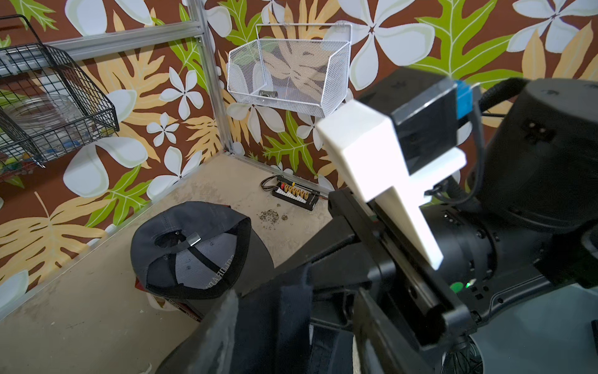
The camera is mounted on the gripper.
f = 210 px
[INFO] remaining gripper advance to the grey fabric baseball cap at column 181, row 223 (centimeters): 26
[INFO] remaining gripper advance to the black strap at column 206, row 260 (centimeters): 27
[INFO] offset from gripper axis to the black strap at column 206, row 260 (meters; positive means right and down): -0.19, 0.25
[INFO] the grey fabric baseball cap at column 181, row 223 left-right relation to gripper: left
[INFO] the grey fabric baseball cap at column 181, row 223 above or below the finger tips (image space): above
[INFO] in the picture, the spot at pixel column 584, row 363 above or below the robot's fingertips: below
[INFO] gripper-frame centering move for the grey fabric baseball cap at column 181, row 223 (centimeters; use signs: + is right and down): -22, 15
